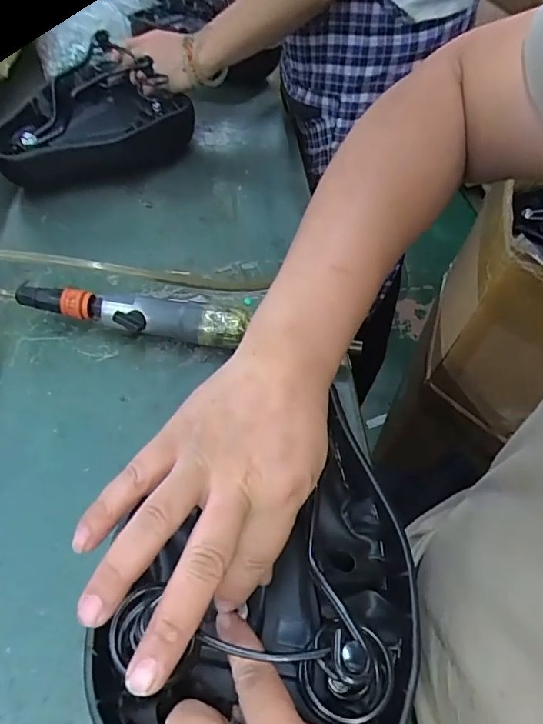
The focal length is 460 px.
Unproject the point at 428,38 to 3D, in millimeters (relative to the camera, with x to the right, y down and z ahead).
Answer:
(172, -356, 528)

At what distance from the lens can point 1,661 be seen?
0.963 ft

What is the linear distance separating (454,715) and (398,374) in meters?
1.129

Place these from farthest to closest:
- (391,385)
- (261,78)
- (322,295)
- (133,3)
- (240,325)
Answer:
(391,385) > (133,3) > (261,78) > (240,325) > (322,295)

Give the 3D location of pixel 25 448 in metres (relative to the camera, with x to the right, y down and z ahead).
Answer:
(-0.210, 0.074, 0.385)

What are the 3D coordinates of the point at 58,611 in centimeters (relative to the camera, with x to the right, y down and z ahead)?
(-15.0, 17.6, 31.3)

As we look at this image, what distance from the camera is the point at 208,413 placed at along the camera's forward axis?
0.798ft

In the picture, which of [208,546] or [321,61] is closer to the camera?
[208,546]

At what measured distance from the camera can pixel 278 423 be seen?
24.2 centimetres

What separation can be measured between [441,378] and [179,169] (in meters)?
0.462

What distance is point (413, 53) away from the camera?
53.9cm

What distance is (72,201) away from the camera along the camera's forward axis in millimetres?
582

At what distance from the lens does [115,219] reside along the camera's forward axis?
578 millimetres

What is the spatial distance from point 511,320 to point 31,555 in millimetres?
498

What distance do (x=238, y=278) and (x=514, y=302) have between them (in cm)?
29.2

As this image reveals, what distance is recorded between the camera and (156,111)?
2.010ft

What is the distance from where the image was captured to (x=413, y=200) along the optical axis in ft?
1.005

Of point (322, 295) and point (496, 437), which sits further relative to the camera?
point (496, 437)

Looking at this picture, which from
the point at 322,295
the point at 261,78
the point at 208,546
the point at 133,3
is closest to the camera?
the point at 208,546

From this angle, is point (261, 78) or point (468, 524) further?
point (261, 78)

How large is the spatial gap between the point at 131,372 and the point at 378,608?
0.956 feet

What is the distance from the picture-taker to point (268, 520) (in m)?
0.230

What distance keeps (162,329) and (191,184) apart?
10.62 inches
